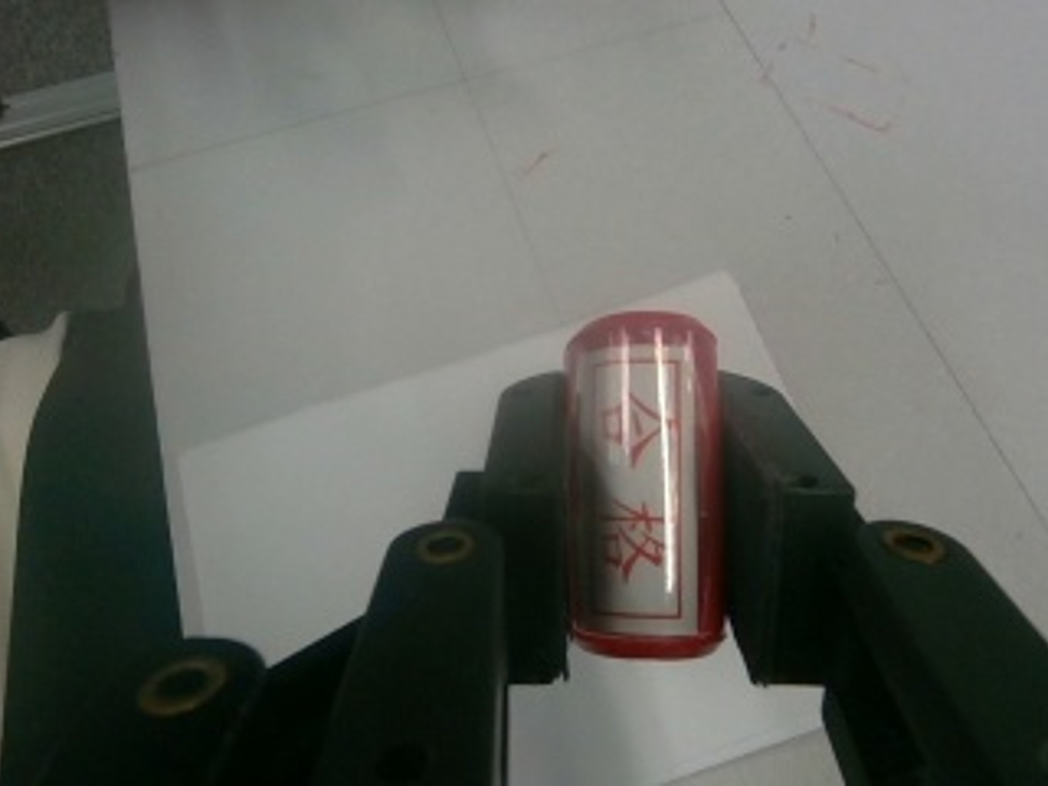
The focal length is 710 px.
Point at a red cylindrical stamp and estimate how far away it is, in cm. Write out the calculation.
Location: (643, 355)
Edge pixels: (642, 312), (648, 656)
Span in pixels = √((648 - 642)² + (656 - 312)²) = 344 px
Real span ≈ 4.2 cm
Distance = focal length × real span / span in pixels = 710 × 4.2 / 344 = 8.7 cm
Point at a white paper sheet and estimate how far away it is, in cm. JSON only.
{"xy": [309, 486], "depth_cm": 17.3}
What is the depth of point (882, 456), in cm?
17.6
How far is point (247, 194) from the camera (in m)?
0.210
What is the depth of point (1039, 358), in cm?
18.7
